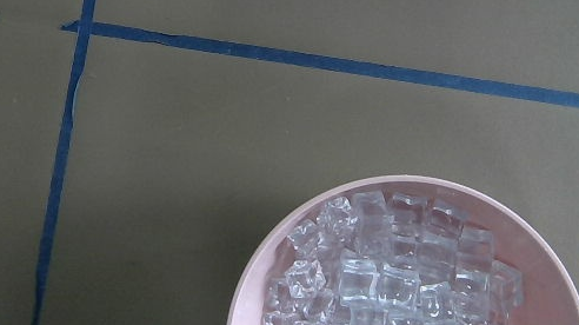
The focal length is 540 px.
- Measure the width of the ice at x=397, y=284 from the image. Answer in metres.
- 0.024 m
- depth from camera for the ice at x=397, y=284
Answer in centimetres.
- 34.5 cm
